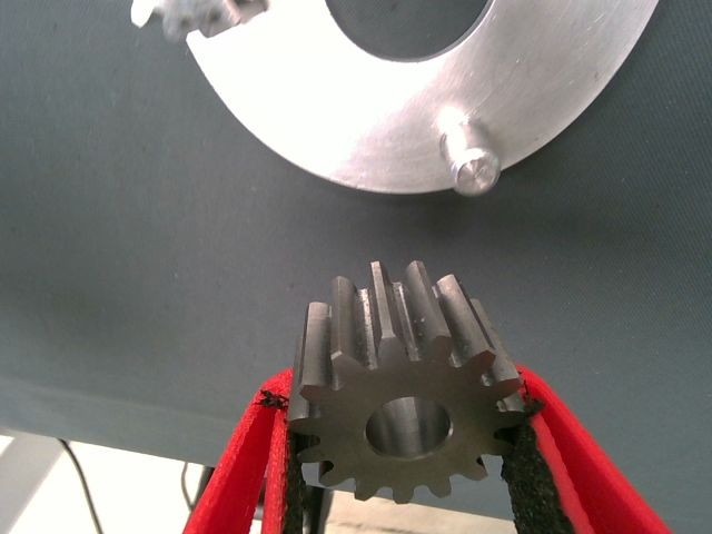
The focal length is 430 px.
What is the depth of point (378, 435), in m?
0.081
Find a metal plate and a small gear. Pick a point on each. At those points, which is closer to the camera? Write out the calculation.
Metal plate: pixel (362, 119), depth ~ 13.7 cm
Small gear: pixel (406, 378), depth ~ 7.1 cm
Comparison: 7.1 < 13.7
Closer: small gear
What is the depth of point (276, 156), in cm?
15.4
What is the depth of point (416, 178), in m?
0.147
